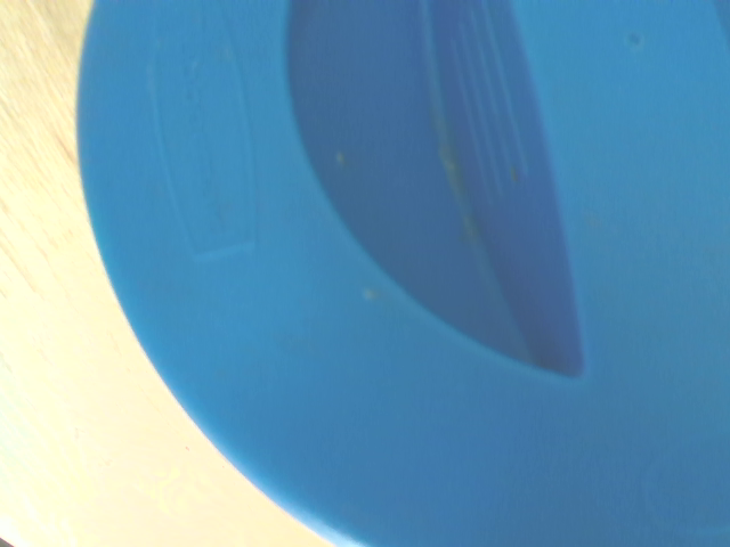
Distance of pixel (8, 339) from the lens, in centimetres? 39.4cm.
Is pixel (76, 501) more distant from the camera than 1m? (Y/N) N.
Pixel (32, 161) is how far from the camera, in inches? 12.7in.
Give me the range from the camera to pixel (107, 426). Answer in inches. 18.6in.
